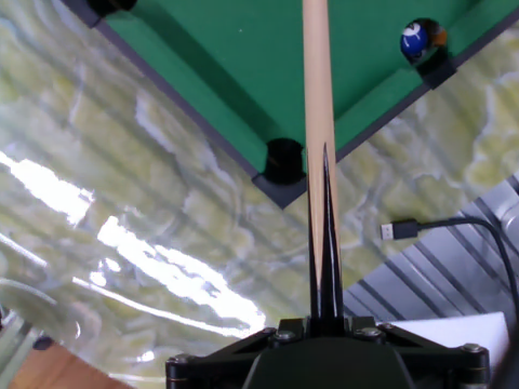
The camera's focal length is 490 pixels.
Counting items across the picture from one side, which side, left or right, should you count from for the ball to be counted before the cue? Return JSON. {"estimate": "right"}
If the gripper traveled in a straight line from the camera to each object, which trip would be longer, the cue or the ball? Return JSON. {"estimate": "the ball"}
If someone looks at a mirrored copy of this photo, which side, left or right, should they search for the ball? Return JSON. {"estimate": "left"}
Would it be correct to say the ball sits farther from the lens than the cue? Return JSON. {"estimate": "yes"}
